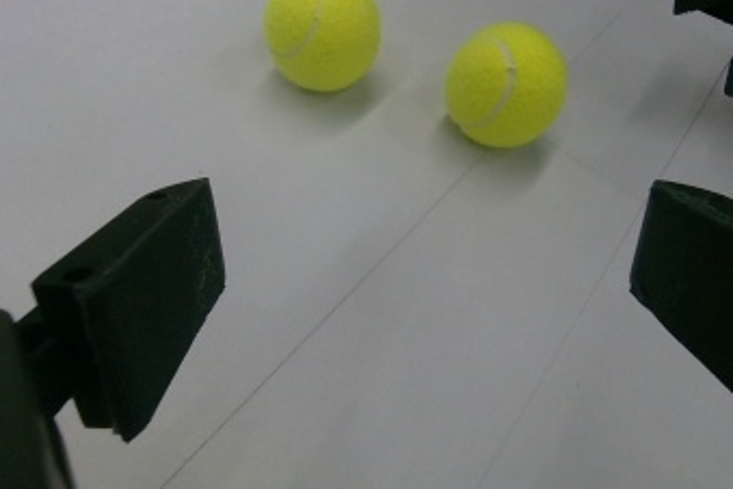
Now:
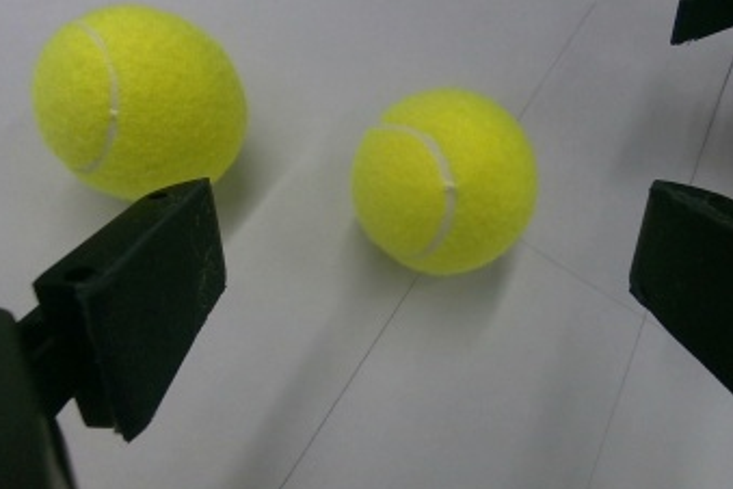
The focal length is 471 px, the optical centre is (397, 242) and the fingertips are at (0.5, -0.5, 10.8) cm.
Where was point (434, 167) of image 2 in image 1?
[501, 56]
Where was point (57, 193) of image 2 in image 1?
[262, 76]
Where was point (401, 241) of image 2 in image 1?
[475, 108]
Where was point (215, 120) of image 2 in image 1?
[366, 31]
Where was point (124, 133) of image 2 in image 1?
[321, 27]
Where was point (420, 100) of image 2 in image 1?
[494, 25]
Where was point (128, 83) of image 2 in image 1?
[328, 0]
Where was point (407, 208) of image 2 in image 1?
[482, 82]
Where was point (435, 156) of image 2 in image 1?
[502, 51]
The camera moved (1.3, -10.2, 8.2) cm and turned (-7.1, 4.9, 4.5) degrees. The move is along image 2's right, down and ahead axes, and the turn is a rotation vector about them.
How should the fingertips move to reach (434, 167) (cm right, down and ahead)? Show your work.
Same point in image 1: (501, 56)
Lens distortion: small
Corrected for the turn = (501, 56) rotated by (7.1, -4.9, -4.5) degrees = (447, -19)
Parallax in y = -19 - 167 = -186 px
Pixels from centre = -19 - 242 = -261 px
Depth = (focal length × move down - pixels from centre × move ahead) / parallax = (471 × (-10.2) - (-261) × 8.2) / (-186) = (-4804.2 - (-2140.2)) / (-186) = -2664 / (-186) = 14.3 cm
Right of the camera = (x - centre x) × depth / focal length = (434 - 397) × 14.3 / 471 = 1.1 cm
Down from the camera = (y - centre y) × depth / focal length = (167 - 242) × 14.3 / 471 = -2.3 cm
Offset = (right, down, depth) - fingertips = (1.1, -2.3, 14.3) - (0.5, -0.5, 10.8) = (0.6, -1.8, 3.5) cm
Between the fingers? no
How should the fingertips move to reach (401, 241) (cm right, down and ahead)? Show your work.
Same point in image 1: (475, 108)
Lens distortion: small
Corrected for the turn = (475, 108) rotated by (7.1, -4.9, -4.5) degrees = (423, 40)
Parallax in y = 40 - 241 = -201 px
Pixels from centre = 40 - 242 = -202 px
Depth = (focal length × move down - pixels from centre × move ahead) / parallax = (471 × (-10.2) - (-202) × 8.2) / (-201) = (-4804.2 - (-1656.4)) / (-201) = -3147.8 / (-201) = 15.7 cm
Right of the camera = (x - centre x) × depth / focal length = (401 - 397) × 15.7 / 471 = 0.1 cm
Down from the camera = (y - centre y) × depth / focal length = (241 - 242) × 15.7 / 471 = 0.0 cm
Offset = (right, down, depth) - fingertips = (0.1, 0.0, 15.7) - (0.5, -0.5, 10.8) = (-0.4, 0.5, 4.9) cm
Between the fingers? no
